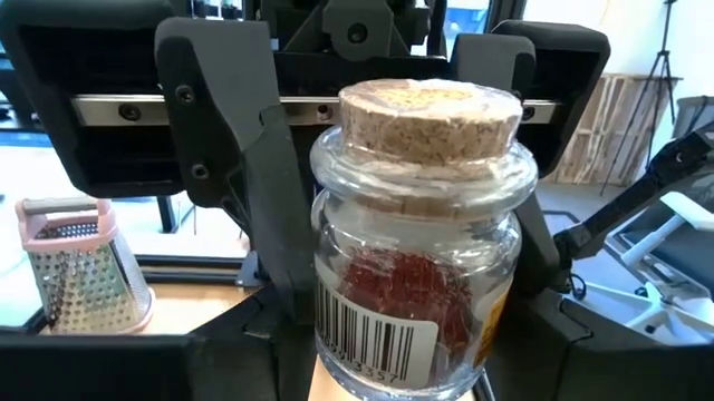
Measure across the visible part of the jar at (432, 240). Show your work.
Physical size ≈ 3.7 cm
Edge pixels: (317, 240), (520, 240)
Size in pixels = 520 − 317 = 203 px
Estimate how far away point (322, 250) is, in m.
0.067
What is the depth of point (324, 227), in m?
0.067
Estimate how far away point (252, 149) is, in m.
0.083
